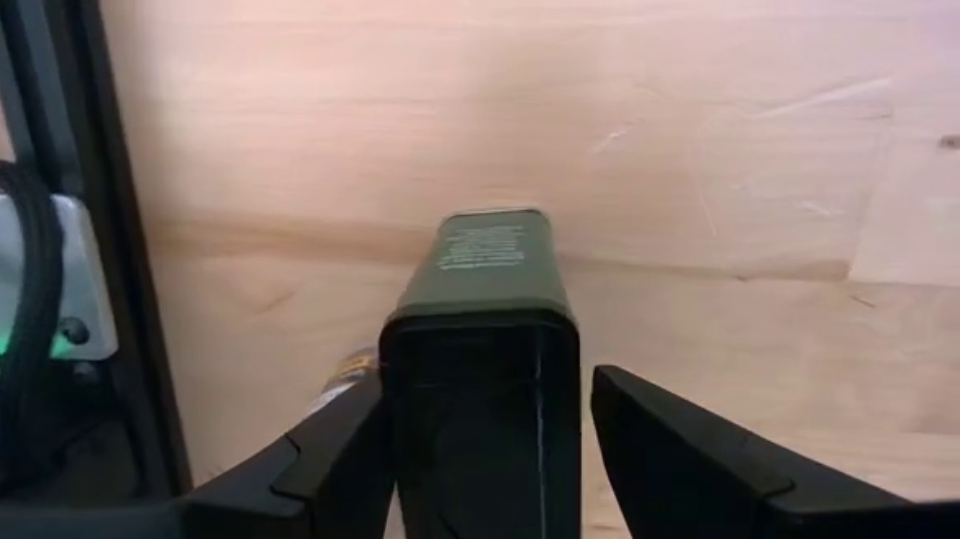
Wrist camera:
- How far is the dark green-black spice tin at <484, 280> from me, looking through this camera in inches?
= 3.8
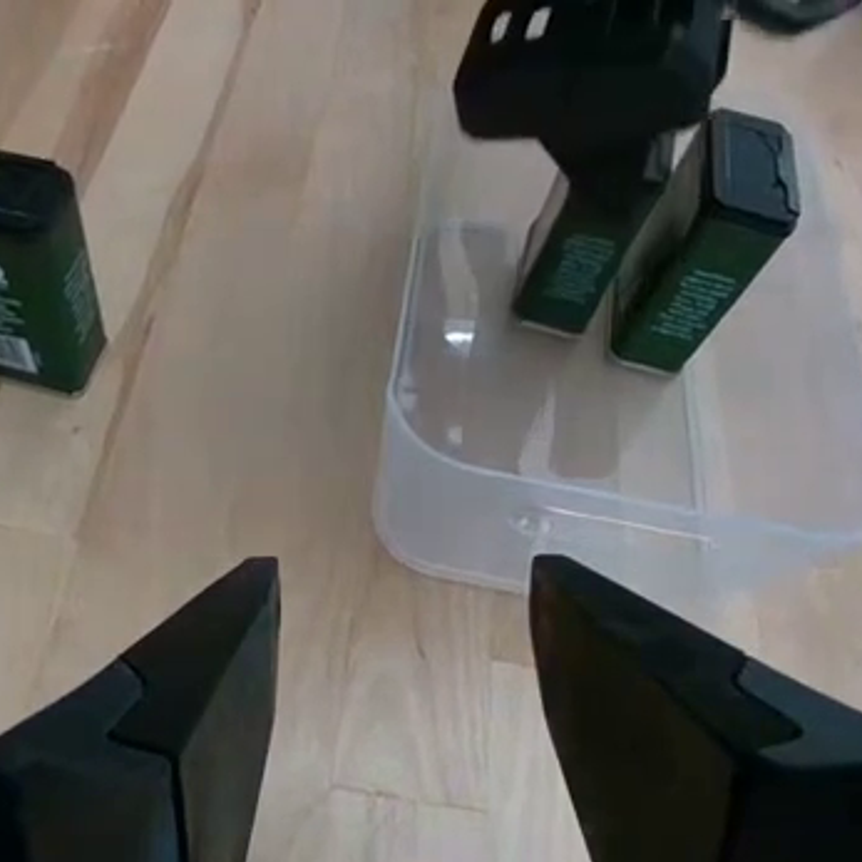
- How far is the held tin at <570, 259> from me, looking through this camera in inches?
= 11.6
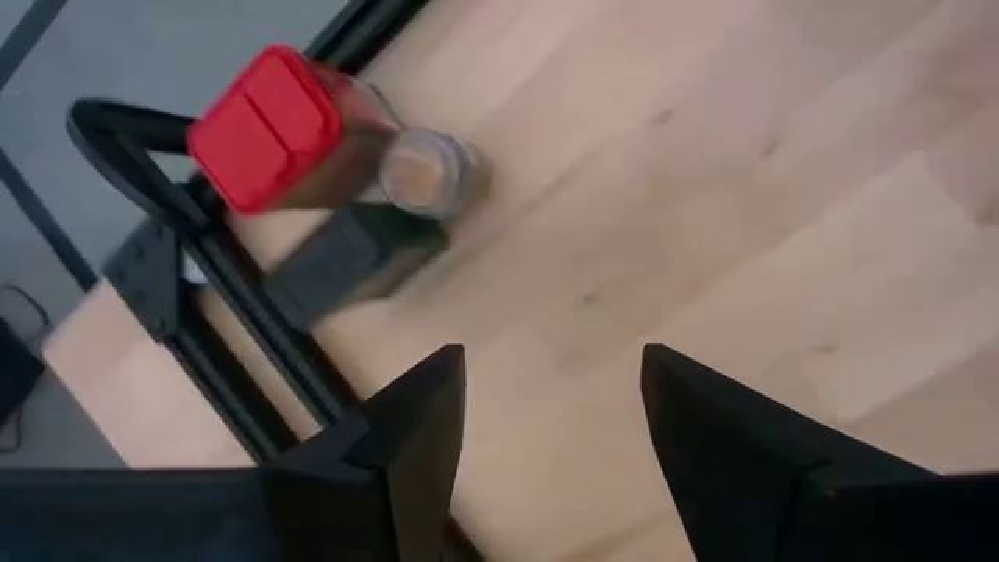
- How far is the red-topped jar at <289, 138> from me, looking through this camera in inches?
= 7.9
